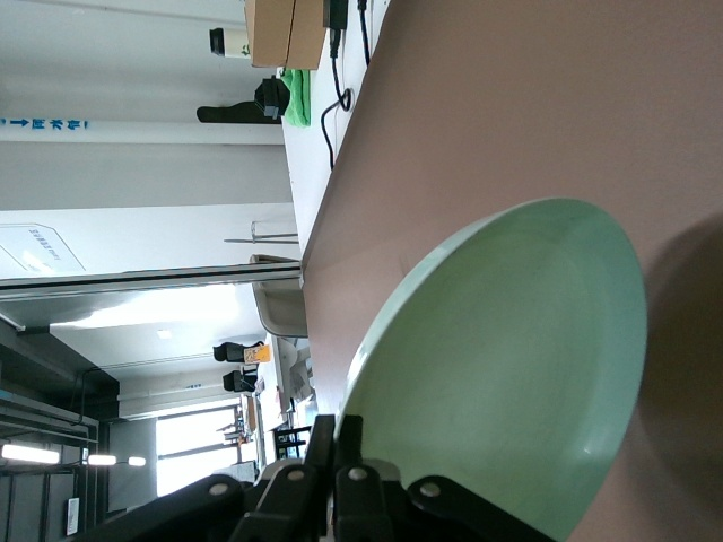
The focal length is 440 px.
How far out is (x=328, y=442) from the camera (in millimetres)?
139

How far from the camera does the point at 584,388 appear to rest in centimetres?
20.1

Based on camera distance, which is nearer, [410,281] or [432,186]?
[410,281]

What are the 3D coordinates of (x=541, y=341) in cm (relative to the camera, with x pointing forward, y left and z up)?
(18.8, -7.6, -2.8)

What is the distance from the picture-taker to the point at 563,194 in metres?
0.27

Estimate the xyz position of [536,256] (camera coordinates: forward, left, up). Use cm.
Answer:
(16.6, -6.5, 0.7)

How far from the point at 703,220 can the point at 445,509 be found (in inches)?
6.96

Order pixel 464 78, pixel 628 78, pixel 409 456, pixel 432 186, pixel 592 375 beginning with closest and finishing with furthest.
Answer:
pixel 409 456 < pixel 592 375 < pixel 628 78 < pixel 464 78 < pixel 432 186

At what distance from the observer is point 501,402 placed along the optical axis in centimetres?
19.2

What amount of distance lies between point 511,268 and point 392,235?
1.258ft

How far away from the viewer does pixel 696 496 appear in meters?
0.21

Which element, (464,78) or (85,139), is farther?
(85,139)

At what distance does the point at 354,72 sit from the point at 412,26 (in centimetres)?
20.4

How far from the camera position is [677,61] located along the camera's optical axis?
0.20 meters

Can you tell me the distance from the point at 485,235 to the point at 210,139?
2663 mm

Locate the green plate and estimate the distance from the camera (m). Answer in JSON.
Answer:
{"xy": [508, 373], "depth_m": 0.189}

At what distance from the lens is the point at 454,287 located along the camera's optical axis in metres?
0.16

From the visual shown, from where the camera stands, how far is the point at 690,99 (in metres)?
0.19
